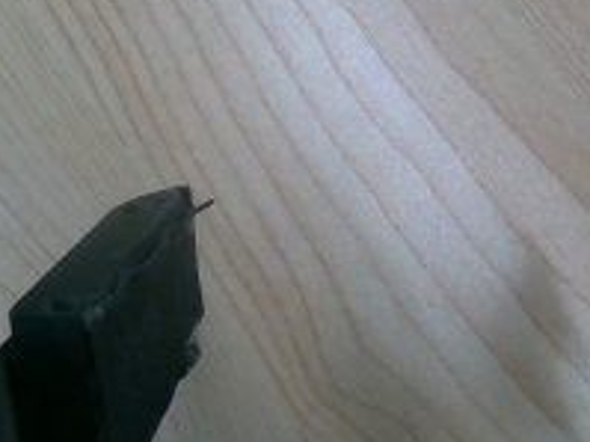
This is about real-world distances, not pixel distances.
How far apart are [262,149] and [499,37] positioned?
2.31 inches

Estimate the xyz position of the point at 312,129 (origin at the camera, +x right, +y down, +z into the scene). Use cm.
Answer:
(0.4, -2.0, 13.7)

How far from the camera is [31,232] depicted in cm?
13.6

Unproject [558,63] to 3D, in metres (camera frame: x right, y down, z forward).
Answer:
(0.059, -0.035, 0.137)

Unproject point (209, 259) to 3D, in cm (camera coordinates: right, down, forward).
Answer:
(-1.7, 0.8, 13.4)

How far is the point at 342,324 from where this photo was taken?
130mm

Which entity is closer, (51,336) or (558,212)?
(51,336)

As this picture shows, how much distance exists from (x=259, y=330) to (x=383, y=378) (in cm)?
2.6

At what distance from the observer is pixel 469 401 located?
4.92 inches

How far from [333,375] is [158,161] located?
5.7 centimetres

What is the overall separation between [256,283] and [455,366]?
0.043 meters

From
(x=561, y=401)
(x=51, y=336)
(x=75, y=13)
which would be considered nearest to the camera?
(x=51, y=336)

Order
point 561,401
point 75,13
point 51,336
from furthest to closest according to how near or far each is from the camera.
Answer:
point 75,13
point 561,401
point 51,336

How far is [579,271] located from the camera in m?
0.128

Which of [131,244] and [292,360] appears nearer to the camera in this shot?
[131,244]

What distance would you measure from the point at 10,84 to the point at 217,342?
2.78 inches

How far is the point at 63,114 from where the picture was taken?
141mm

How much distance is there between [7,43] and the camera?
144 millimetres

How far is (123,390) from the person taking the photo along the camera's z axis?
75 mm

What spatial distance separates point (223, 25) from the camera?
0.468 feet

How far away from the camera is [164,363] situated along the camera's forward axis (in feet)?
0.287

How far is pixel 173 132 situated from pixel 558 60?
8.6 cm
